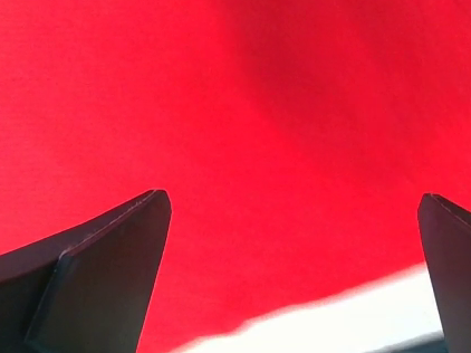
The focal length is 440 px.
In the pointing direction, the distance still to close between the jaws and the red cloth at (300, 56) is 6.5cm.
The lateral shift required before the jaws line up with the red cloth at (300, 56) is 0.3cm to the right.
